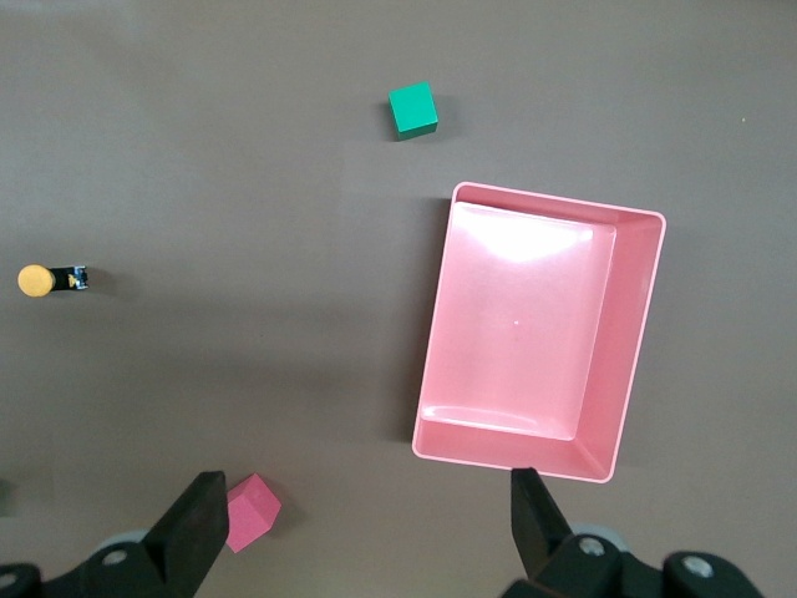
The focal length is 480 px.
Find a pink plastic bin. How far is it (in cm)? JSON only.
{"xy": [538, 329], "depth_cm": 64.4}
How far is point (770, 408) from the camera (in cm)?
65.4
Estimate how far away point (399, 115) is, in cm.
56.7
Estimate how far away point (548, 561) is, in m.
0.106
